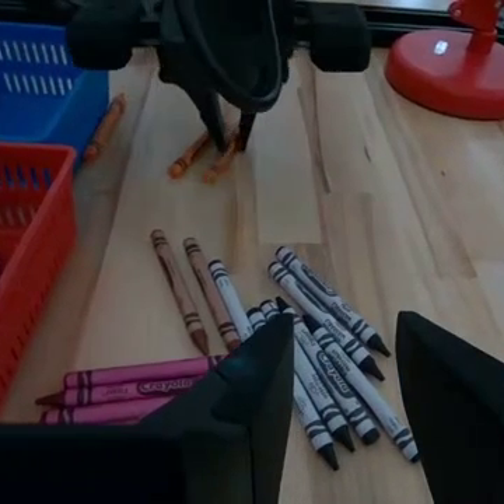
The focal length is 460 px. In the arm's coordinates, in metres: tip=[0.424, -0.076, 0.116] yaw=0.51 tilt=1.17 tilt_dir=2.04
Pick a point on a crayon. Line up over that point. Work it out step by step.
Crayon: at (158, 238)
Going straight down, the gripper lands at: (297, 499)
Gap right in the image ≈ -0.088 m
Gap up in the image ≈ 0.140 m
Image right, in the arm's axes = (cos(yaw), sin(yaw)) = (cos(0.51), sin(0.51)) = (0.873, 0.488)
Image up, in the arm's axes = (-sin(yaw), cos(yaw)) = (-0.488, 0.873)
Move = gap right × image right + gap up × image up = -0.088 × (0.873, 0.488) + 0.140 × (-0.488, 0.873) = (-0.145, 0.079) m
Target = tip + move = (0.424, -0.076) + (-0.145, 0.079) = (0.279, 0.003) m
Length of the move = √((-0.145)² + 0.079²) = 0.165 m
Lined up to begin with (within 0.02 m)? 0.165 ≥ 0.02, so no
